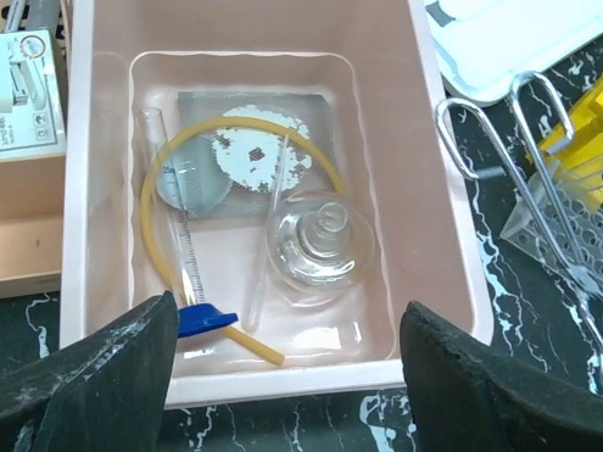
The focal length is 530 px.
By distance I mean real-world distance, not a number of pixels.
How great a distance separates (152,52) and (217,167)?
0.104 metres

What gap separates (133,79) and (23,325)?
0.200 metres

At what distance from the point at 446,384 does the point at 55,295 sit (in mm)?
348

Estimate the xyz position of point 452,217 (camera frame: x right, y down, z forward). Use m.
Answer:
(0.082, -0.004, 0.290)

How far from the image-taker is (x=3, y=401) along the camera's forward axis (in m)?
0.076

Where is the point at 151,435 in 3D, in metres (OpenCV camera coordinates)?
(-0.036, 0.050, 0.124)

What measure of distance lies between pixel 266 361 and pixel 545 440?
33.4 centimetres

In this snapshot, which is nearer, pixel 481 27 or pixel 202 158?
pixel 202 158

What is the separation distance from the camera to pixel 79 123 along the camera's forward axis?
27.4cm

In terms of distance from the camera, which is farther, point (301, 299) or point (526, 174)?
point (526, 174)

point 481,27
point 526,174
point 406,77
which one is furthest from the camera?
point 481,27

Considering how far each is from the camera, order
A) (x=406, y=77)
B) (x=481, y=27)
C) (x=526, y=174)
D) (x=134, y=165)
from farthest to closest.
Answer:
(x=481, y=27)
(x=526, y=174)
(x=134, y=165)
(x=406, y=77)

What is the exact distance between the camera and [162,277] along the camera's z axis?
38.1cm

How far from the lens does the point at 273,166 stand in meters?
0.422

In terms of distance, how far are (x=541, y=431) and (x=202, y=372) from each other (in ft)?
1.091

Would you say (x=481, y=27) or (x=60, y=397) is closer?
(x=60, y=397)

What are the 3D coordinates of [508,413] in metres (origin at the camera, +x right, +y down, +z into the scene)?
(0.029, 0.027, 0.074)

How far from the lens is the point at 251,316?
0.393m

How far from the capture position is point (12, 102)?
372mm

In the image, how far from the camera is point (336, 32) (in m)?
0.424

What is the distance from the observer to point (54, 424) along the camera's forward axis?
0.243ft

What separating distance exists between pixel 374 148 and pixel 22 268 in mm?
277

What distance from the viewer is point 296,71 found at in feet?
1.486
